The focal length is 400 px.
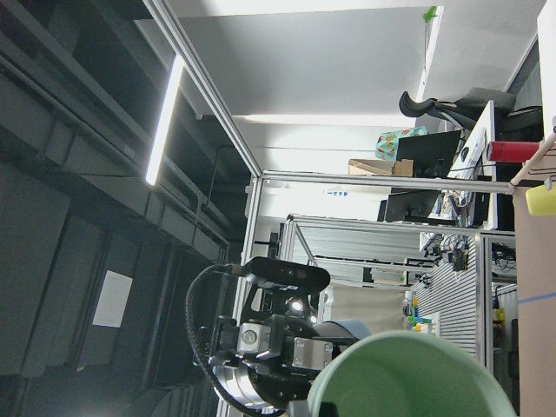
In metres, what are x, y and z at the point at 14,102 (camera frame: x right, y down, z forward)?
(-1.596, -0.635, 2.414)

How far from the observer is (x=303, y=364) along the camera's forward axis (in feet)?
1.08

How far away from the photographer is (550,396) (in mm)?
1031

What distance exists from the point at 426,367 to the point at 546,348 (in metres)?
1.13

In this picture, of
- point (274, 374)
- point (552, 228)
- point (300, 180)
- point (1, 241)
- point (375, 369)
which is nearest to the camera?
point (375, 369)

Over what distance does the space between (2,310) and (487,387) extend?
327.9 cm

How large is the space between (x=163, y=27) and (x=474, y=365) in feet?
2.97

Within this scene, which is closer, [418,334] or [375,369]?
[418,334]

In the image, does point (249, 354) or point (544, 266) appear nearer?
point (249, 354)

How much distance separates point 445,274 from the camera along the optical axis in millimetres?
2498

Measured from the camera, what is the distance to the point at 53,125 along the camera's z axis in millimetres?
2721

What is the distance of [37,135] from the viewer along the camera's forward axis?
2.59 m

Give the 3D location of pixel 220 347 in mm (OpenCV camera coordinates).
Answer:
(-56, 135, 385)

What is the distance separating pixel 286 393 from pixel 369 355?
0.541 feet

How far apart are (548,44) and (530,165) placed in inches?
28.24

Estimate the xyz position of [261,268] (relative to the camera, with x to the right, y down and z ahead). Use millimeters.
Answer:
(-16, 61, 394)

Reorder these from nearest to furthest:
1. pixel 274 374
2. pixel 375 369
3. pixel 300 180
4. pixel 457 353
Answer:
pixel 457 353 → pixel 375 369 → pixel 274 374 → pixel 300 180

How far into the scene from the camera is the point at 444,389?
0.20 m

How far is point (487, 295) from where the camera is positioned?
173.2cm

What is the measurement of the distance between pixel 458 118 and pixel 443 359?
9.066 ft

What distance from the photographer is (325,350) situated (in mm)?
338

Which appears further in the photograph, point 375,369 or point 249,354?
point 249,354

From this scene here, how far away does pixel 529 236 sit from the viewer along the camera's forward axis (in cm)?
123.7
